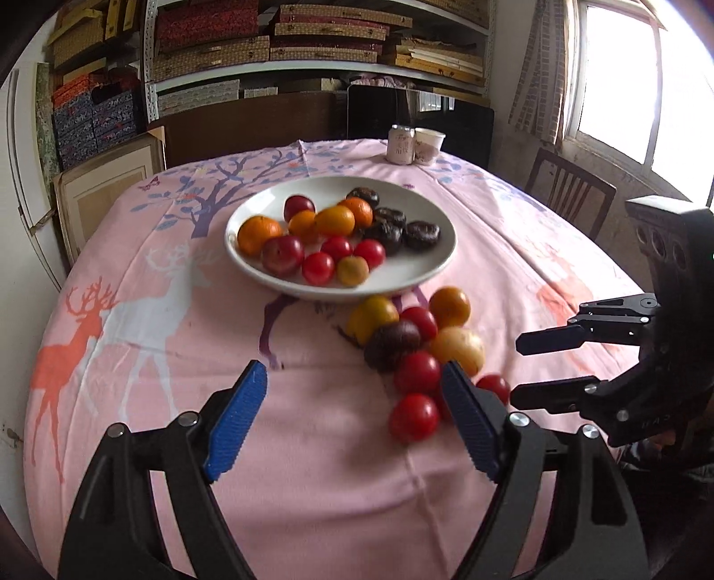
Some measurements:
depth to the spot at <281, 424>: 16.0 cm
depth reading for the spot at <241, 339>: 20.9 cm
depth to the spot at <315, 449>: 15.0 cm
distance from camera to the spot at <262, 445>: 14.7 cm
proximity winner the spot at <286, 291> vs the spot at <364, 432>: The spot at <364, 432>
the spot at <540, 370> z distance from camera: 19.4 cm
